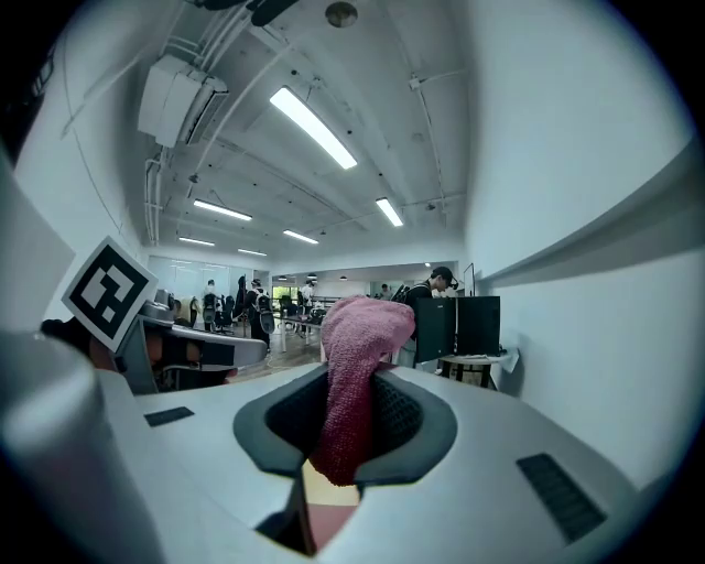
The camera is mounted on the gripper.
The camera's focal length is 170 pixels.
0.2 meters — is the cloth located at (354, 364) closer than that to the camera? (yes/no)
yes

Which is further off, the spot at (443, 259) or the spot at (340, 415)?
Probably the spot at (443, 259).

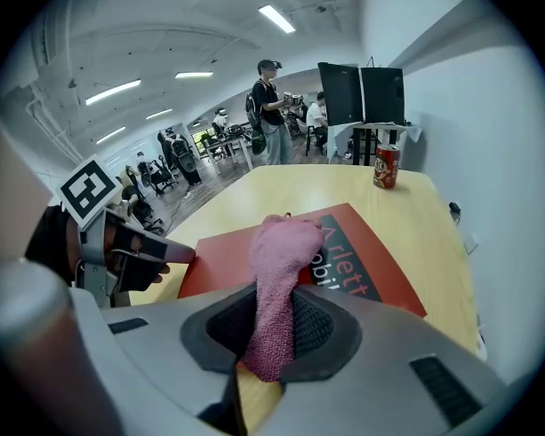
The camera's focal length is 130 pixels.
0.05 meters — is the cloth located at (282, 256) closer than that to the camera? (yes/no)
no

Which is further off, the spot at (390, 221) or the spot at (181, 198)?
Probably the spot at (181, 198).

